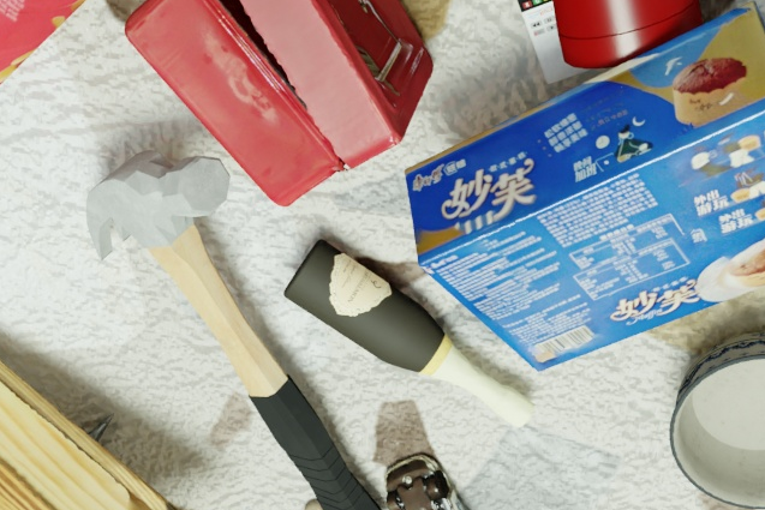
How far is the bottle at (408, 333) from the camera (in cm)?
73.4
